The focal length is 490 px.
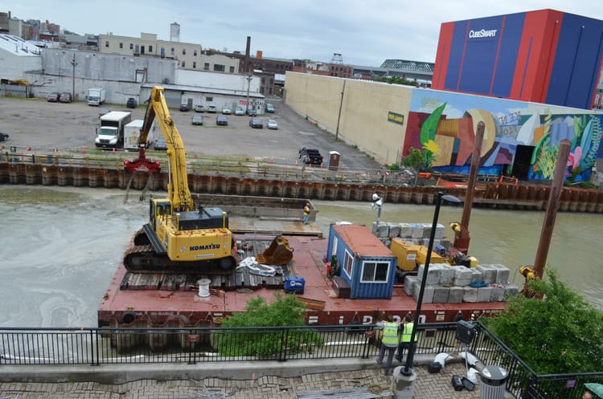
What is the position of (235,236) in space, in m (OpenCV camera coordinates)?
(-2.81, 1.57, 20.67)

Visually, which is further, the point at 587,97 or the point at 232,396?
the point at 587,97

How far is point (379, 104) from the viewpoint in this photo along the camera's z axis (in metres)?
46.1

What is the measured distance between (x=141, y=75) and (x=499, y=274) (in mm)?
69018

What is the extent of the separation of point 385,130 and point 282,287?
3053 cm

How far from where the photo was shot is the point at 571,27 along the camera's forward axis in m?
43.8

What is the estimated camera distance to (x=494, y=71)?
4878cm

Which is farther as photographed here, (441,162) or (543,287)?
(441,162)

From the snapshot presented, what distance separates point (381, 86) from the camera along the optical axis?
46.1m

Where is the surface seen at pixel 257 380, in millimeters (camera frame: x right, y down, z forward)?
(-886, 3658, 9867)

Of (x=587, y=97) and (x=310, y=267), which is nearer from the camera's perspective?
(x=310, y=267)

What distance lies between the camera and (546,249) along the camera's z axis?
18.3m

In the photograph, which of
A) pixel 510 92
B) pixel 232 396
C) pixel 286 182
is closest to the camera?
pixel 232 396

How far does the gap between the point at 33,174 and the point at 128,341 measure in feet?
66.2

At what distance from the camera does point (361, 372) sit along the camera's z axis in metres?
10.4

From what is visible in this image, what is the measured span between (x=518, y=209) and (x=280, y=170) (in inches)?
690

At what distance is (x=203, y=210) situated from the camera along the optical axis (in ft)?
54.5

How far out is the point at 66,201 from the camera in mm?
26891

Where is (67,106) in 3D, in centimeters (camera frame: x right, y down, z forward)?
(-2875, -1148, 6006)

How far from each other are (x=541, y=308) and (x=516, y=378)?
1.54m

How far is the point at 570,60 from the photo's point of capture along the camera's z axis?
4472 cm

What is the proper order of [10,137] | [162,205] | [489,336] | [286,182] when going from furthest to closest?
[10,137] > [286,182] > [162,205] > [489,336]

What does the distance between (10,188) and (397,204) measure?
79.5 ft
